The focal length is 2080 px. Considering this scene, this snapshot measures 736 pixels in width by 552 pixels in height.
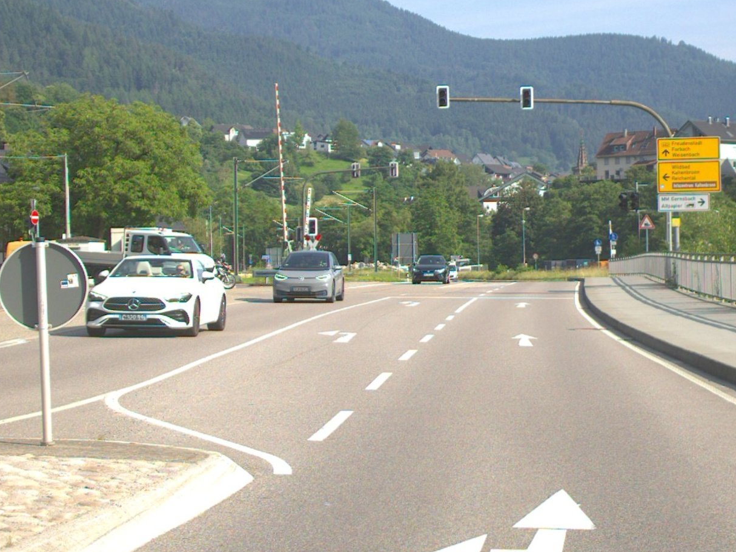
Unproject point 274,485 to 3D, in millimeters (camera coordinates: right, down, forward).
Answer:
(-594, 1316, 13151)

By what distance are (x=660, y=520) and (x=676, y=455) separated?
3529mm

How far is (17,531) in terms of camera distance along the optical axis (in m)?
9.83

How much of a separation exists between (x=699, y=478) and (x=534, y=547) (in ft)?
11.6

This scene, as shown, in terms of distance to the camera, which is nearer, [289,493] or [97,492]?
[97,492]

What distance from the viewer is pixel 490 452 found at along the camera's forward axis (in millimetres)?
15390

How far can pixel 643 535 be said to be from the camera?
36.1 feet

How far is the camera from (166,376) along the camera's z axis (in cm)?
2352

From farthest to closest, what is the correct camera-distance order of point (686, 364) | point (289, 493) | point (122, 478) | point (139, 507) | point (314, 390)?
point (686, 364) > point (314, 390) > point (289, 493) > point (122, 478) > point (139, 507)

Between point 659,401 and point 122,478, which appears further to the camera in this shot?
point 659,401

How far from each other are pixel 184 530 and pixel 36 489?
3.03 ft

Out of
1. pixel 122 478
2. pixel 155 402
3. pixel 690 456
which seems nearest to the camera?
pixel 122 478

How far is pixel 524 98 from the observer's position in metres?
73.6

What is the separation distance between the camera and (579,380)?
2397cm

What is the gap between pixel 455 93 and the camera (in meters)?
73.6

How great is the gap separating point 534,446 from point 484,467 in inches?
58.6

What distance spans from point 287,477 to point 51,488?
2578 mm

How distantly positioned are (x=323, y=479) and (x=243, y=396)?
7215 millimetres

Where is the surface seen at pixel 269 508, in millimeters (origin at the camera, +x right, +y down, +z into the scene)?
(-569, 1329, 12004)

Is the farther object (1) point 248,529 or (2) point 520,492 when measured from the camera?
(2) point 520,492

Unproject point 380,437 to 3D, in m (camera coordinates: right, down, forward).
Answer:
(0.10, 1.28, 16.50)

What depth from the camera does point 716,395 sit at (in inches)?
854

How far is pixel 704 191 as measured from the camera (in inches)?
2852
